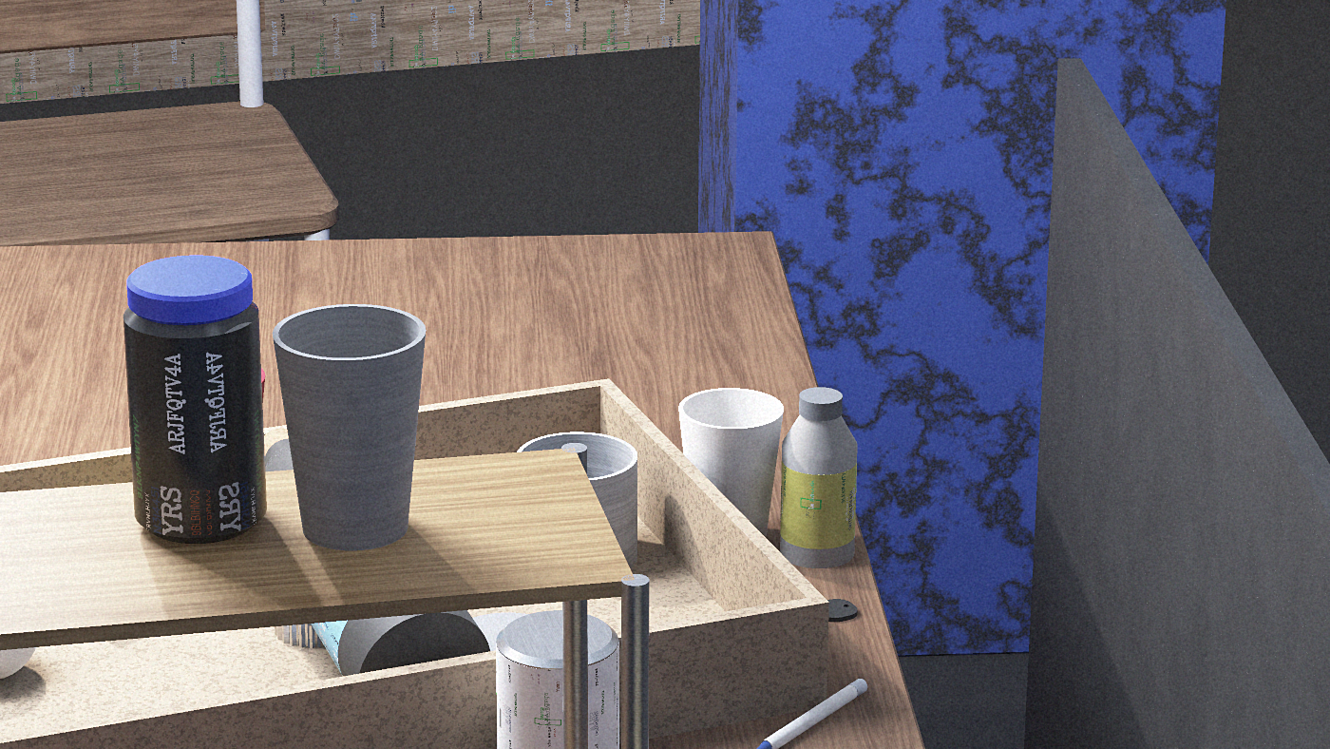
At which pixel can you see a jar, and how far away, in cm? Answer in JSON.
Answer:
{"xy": [195, 399], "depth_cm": 171.2}

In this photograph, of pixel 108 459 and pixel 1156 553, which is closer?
pixel 108 459

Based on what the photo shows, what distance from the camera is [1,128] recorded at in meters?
4.17

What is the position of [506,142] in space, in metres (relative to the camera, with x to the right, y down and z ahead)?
(-0.251, -0.369, 5.581)

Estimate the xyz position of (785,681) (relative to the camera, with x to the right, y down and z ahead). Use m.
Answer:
(0.077, 0.197, 2.251)

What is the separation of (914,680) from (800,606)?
1.66 metres

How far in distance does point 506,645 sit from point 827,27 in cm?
163.5

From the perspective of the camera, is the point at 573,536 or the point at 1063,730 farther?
the point at 1063,730

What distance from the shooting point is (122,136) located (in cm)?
414.8

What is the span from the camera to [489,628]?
228.6 centimetres

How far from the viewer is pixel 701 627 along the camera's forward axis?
2.21m

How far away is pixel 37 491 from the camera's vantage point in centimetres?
180.5

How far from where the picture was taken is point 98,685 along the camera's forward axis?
2.29 m

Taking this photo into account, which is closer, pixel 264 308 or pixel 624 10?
pixel 264 308

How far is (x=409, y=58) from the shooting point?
19.454 feet

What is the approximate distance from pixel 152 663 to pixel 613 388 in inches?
17.03

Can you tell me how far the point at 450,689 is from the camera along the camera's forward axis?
216.1 centimetres

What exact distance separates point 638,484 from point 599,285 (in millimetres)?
479

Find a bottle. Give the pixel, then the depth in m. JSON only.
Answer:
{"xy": [818, 484], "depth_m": 2.437}
